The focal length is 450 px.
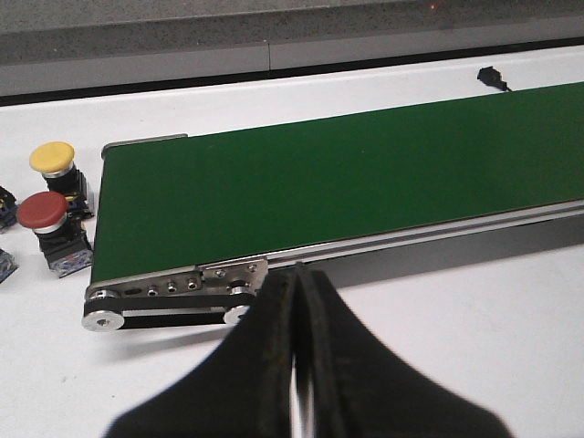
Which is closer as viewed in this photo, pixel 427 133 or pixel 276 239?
pixel 276 239

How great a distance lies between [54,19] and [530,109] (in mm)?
539

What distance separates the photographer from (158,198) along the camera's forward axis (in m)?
0.379

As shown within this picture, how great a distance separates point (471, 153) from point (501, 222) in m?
0.075

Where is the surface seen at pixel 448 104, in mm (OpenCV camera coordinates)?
(160, -97, 463)

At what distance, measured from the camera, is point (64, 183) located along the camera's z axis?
1.369ft

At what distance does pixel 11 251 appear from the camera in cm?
42.7

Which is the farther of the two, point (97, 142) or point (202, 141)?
point (97, 142)

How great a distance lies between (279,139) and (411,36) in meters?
0.301

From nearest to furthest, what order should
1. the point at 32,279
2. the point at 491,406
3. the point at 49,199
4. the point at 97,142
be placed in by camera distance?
the point at 491,406
the point at 49,199
the point at 32,279
the point at 97,142

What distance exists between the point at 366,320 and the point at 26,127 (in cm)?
46.5

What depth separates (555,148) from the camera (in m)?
0.418

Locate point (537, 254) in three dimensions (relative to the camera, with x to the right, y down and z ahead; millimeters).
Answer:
(230, 52, 423)

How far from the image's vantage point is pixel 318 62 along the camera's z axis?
0.621 meters

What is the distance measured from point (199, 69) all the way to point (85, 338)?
14.50 inches

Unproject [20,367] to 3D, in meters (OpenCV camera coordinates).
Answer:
(-0.213, 0.132, 0.353)

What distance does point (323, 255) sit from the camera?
13.94 inches

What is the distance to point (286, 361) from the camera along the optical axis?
0.079 metres

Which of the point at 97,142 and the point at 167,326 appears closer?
the point at 167,326

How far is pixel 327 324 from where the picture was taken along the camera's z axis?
0.089 meters

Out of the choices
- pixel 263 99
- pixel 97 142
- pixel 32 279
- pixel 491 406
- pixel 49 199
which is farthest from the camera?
pixel 263 99

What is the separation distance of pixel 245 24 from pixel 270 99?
0.096 meters

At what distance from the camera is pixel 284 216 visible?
36.5 centimetres
